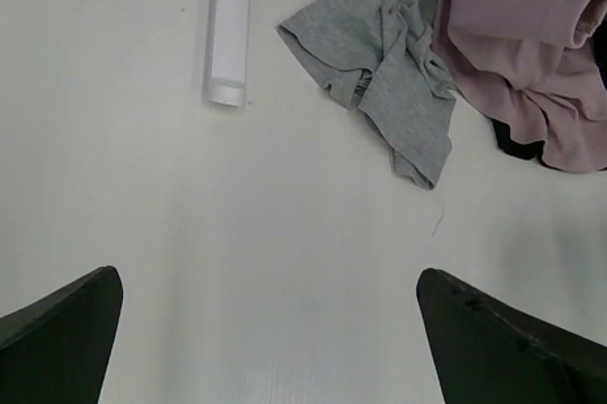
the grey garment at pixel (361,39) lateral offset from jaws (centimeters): 7.4 right
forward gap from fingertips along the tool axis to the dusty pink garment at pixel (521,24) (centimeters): 28.0
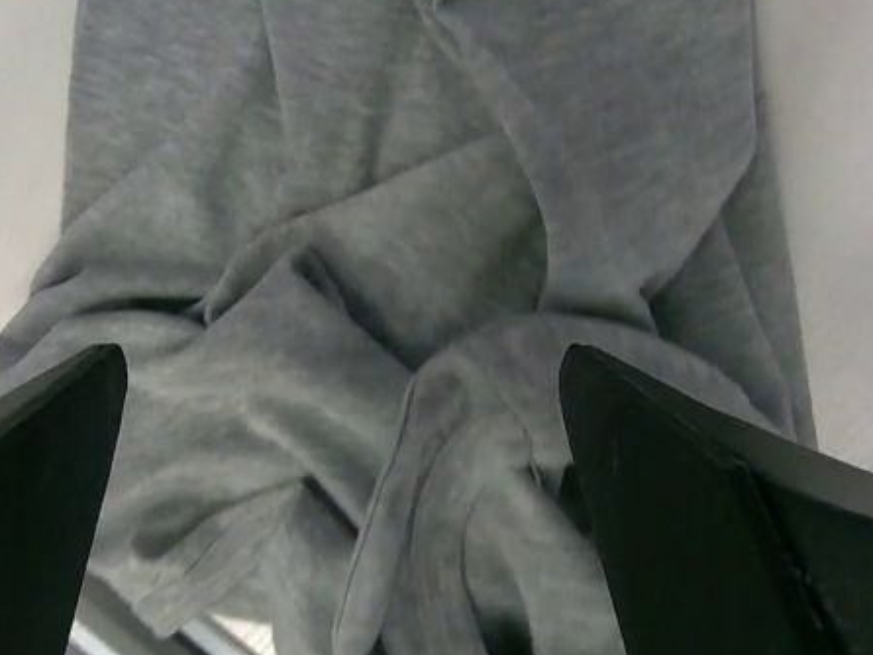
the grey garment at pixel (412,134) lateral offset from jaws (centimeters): 1.9 right
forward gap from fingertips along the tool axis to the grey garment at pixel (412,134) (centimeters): 7.7
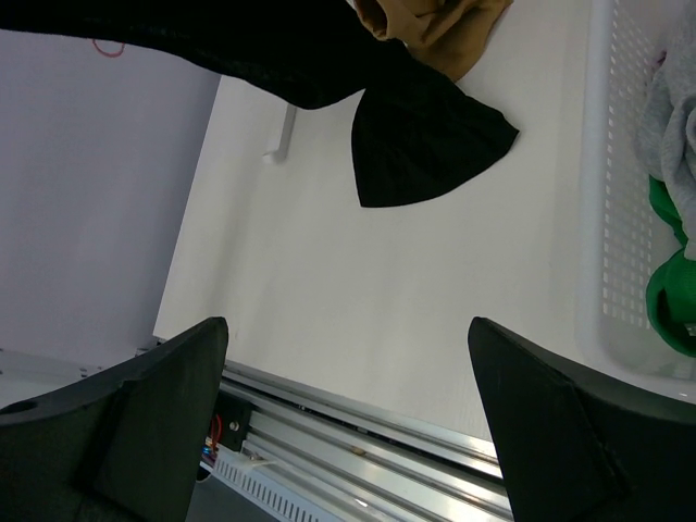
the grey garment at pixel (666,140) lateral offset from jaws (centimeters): 19.6 right
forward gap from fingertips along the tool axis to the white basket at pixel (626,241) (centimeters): 12.5
